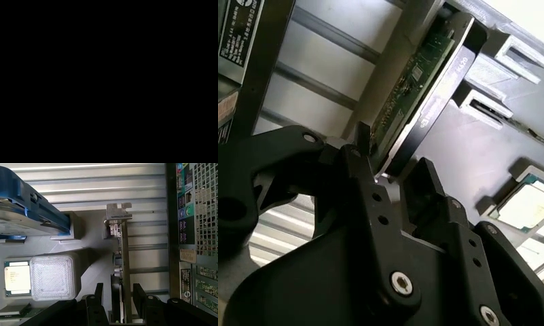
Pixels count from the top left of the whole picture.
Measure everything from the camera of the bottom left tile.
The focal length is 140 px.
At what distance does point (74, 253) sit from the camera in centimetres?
9.1

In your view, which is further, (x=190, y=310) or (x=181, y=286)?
(x=181, y=286)

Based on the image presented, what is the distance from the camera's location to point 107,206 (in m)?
0.10

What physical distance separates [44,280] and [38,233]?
13.4 cm

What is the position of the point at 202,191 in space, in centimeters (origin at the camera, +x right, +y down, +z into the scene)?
(10.6, -6.3, 15.2)

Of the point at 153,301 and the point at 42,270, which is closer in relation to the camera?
the point at 42,270

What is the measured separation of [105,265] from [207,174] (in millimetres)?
174

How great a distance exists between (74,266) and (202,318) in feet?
0.28

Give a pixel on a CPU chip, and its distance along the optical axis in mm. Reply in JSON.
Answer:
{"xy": [15, 276], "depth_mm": 204}

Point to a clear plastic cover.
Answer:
[53,276]

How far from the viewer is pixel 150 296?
0.12m

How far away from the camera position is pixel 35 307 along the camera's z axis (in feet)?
0.72

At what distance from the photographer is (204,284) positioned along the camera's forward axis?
0.18 meters

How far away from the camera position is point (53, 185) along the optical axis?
0.737ft

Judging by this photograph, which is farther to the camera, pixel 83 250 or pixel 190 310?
pixel 83 250

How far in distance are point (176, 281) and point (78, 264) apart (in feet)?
0.59

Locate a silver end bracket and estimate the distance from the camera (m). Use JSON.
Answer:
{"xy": [118, 211], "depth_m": 0.102}

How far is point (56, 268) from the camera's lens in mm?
80

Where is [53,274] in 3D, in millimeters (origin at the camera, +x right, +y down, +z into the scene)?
(-33, 17, 80)

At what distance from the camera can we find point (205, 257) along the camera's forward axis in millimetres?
151
